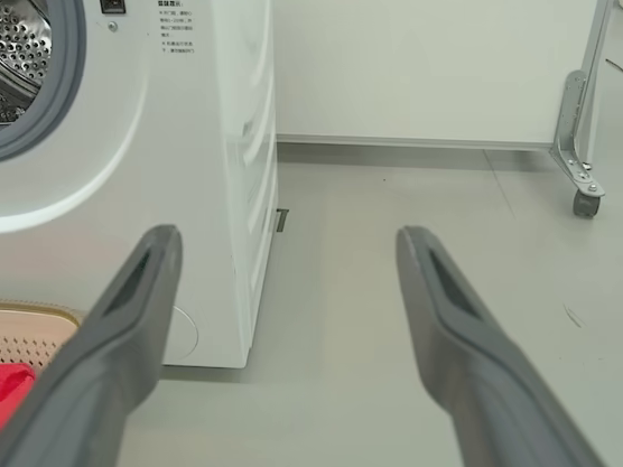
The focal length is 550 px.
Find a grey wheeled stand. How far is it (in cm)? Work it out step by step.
Position in the image: (573, 101)
Edge pixels: (565, 83), (583, 216)
Span in the image = √((583 - 565)² + (216 - 83)²) = 134 px
Physical span ≈ 26.5 cm
Distance = focal length × physical span / span in the image = 550 × 26.5 / 134 = 108.8 cm
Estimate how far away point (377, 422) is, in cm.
63.5
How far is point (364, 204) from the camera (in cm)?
106.7
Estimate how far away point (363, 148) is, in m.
1.289
